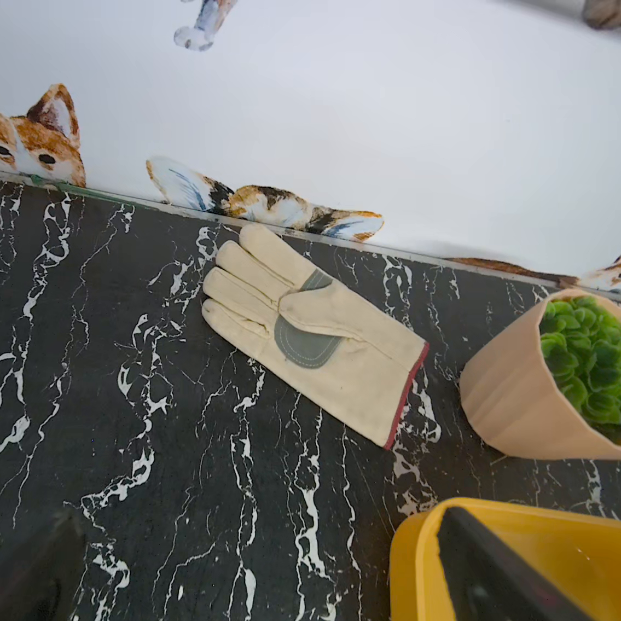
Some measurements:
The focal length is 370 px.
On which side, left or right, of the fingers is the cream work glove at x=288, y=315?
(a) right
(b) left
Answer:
(a) right
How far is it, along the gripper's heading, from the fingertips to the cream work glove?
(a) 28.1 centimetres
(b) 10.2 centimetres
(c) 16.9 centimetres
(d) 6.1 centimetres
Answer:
(a) 28.1 centimetres
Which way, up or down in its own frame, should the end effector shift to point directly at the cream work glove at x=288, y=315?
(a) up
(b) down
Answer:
(b) down
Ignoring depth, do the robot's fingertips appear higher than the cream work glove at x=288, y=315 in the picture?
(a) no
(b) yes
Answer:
(a) no
